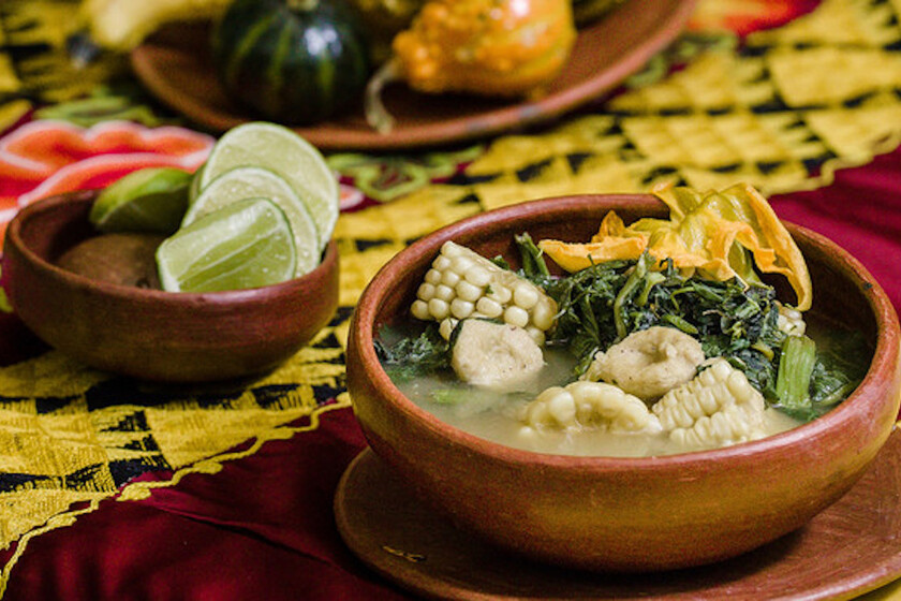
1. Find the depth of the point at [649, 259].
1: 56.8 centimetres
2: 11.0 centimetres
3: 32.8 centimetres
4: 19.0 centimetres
1: 56.8 centimetres
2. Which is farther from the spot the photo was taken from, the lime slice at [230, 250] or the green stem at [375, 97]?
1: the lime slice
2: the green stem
2: the green stem
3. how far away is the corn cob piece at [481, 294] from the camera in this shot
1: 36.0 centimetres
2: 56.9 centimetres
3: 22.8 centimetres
2: 56.9 centimetres
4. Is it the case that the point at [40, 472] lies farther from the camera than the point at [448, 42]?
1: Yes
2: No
2: No
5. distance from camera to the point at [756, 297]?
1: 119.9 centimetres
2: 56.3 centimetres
2: 56.3 centimetres
